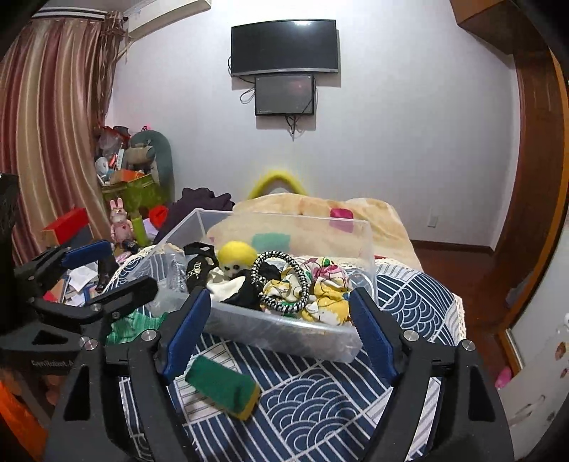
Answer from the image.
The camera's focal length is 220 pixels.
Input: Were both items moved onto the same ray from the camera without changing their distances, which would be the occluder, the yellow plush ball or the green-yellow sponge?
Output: The green-yellow sponge.
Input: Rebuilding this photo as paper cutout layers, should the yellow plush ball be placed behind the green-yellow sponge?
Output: Yes.
